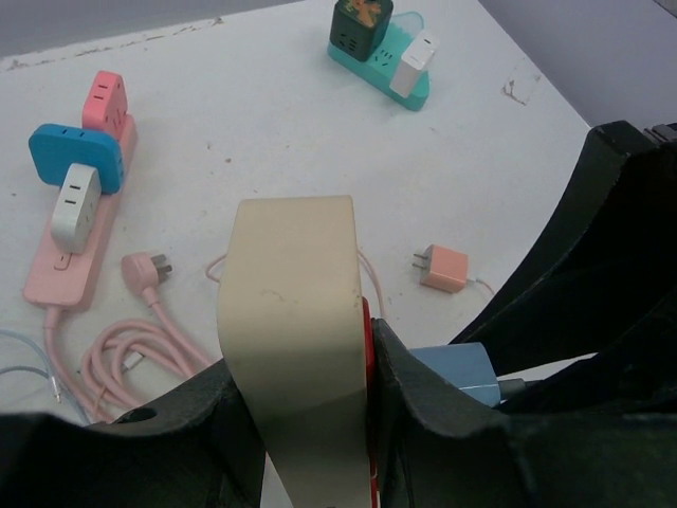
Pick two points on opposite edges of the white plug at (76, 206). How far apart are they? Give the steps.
Real span ≈ 7.0 cm
Endpoints: (62, 250), (90, 167)
Span in pixels = √((90 − 62)² + (250 − 167)²) = 88 px
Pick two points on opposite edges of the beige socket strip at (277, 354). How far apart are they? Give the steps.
Real span ≈ 2.8 cm
Endpoints: (224, 357), (364, 351)
Span in pixels = √((364 − 224)² + (357 − 351)²) = 140 px
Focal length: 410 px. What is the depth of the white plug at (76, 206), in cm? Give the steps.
Distance from the camera = focal length × real span / span in pixels = 410 × 7.0 / 88 = 32.6 cm
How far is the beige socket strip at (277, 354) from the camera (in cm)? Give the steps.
Distance from the camera = focal length × real span / span in pixels = 410 × 2.8 / 140 = 8.2 cm
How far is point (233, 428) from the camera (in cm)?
8.4
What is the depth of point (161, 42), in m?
0.493
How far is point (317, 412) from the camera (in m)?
0.096
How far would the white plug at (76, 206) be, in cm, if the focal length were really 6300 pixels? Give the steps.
Distance from the camera = focal length × real span / span in pixels = 6300 × 7.0 / 88 = 501.1 cm
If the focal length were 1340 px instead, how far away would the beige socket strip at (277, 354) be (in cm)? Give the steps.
Distance from the camera = focal length × real span / span in pixels = 1340 × 2.8 / 140 = 26.8 cm
